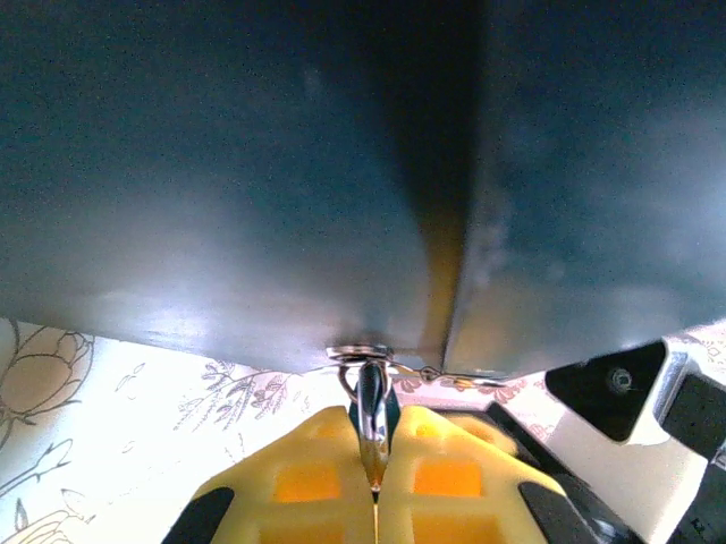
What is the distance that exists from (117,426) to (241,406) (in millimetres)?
63

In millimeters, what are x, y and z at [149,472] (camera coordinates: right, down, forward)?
(-54, 49, 108)

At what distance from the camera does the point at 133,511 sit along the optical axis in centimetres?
10.3

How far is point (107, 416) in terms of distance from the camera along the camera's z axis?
0.092 m

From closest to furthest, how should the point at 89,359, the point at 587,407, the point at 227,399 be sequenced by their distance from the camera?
the point at 89,359, the point at 227,399, the point at 587,407

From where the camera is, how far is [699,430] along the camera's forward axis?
145 mm

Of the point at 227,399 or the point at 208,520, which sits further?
the point at 227,399

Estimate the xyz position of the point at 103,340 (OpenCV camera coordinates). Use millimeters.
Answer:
(-54, 14, 90)

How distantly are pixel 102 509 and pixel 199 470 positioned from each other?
3.9 cm

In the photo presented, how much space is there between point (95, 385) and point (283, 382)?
0.366 feet

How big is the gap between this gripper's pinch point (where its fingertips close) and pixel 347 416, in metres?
0.009

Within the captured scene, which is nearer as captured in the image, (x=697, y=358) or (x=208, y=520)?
(x=208, y=520)

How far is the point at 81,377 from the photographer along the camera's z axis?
85 mm

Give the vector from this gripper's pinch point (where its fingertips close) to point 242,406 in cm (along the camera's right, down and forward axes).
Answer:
(-4.6, 1.3, 6.3)

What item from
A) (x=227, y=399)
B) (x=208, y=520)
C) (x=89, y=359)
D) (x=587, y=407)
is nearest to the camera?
(x=208, y=520)

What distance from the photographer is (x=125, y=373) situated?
0.097 meters

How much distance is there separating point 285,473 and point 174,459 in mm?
65

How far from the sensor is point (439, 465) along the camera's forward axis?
7.1cm

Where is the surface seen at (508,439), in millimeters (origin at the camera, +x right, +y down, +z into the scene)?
(54, 63, 166)

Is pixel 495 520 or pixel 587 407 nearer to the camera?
pixel 495 520

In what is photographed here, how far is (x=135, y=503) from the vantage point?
0.340 feet

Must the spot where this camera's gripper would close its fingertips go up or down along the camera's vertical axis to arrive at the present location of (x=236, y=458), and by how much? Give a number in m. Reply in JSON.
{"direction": "down", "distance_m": 0.031}

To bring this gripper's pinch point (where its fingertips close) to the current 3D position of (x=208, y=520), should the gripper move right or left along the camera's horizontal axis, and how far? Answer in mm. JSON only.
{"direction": "left", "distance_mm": 22}

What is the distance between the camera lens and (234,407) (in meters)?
0.151

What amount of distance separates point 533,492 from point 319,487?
0.032m

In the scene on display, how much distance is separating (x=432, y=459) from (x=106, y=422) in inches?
2.71

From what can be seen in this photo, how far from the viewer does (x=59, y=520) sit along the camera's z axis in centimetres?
8.3
